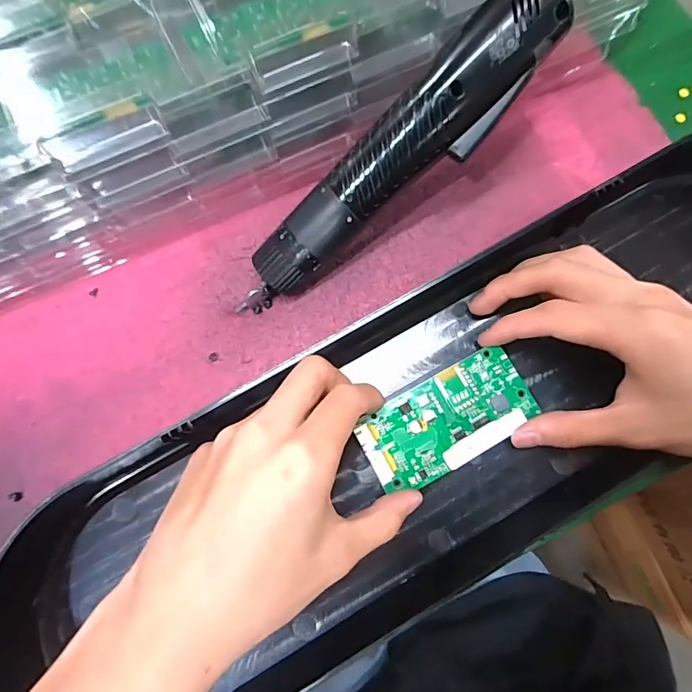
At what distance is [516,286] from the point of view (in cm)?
24.5

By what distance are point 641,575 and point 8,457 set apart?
2.932 ft

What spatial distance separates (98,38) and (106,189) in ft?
0.250

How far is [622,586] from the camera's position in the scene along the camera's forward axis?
0.834 metres

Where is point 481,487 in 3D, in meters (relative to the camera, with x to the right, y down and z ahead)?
(0.074, 0.077, 0.251)

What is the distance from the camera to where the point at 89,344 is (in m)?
0.286

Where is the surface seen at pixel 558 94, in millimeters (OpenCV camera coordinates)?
(143, -168, 308)

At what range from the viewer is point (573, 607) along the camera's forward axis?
38.6 centimetres

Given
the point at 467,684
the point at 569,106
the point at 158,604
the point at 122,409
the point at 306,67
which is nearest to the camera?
the point at 158,604

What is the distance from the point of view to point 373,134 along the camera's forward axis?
23.6 centimetres

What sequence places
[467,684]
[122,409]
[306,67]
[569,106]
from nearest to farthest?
[306,67] → [122,409] → [569,106] → [467,684]

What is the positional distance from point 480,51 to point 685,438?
20.0 centimetres

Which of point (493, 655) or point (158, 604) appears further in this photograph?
point (493, 655)

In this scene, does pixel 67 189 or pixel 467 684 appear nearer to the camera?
pixel 67 189

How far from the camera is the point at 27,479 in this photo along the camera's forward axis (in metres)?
0.266

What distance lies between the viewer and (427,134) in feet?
0.747

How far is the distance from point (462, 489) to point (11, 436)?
257 millimetres

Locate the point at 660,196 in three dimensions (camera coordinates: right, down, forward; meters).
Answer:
(0.194, -0.092, 0.281)

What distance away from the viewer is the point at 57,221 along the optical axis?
26.5 cm

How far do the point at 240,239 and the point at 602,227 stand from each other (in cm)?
22.4

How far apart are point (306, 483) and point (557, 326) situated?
0.142 metres

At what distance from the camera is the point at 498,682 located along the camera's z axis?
0.350 metres
